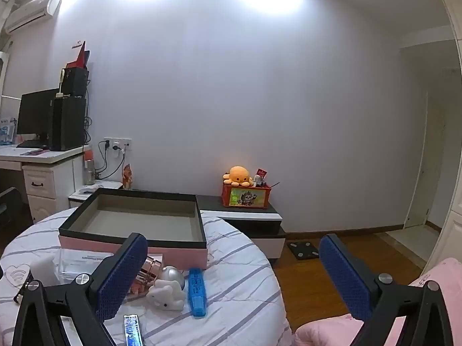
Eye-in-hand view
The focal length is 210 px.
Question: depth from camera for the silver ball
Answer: The silver ball sits 26.8 cm from the camera.

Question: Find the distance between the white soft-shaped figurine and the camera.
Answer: The distance between the camera and the white soft-shaped figurine comes out to 23.4 cm.

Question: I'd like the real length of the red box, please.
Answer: The estimated length of the red box is 34.0 cm.

